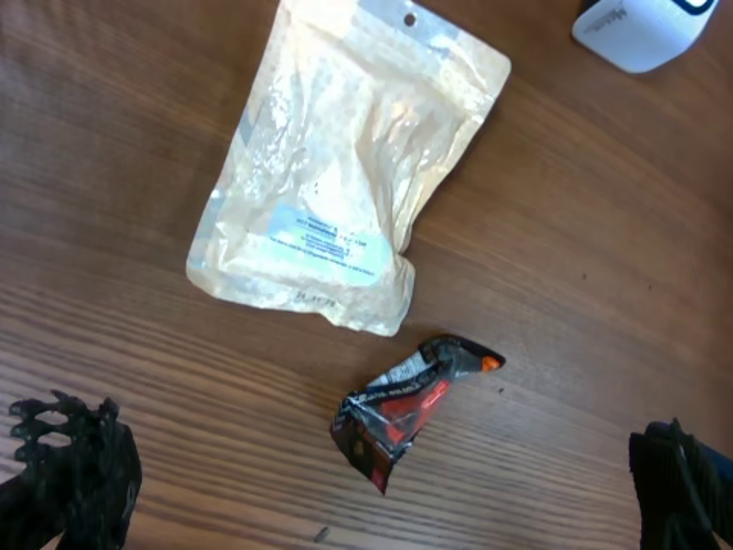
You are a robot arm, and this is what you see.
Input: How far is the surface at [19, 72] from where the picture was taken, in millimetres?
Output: 284 millimetres.
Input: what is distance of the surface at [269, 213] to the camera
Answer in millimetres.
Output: 311 millimetres.
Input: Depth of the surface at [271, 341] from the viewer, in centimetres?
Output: 33.6 centimetres.
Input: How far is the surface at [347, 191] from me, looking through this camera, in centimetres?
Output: 31.6 centimetres.
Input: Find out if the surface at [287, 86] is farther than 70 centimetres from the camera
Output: No.
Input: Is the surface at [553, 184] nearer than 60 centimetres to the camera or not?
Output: Yes.
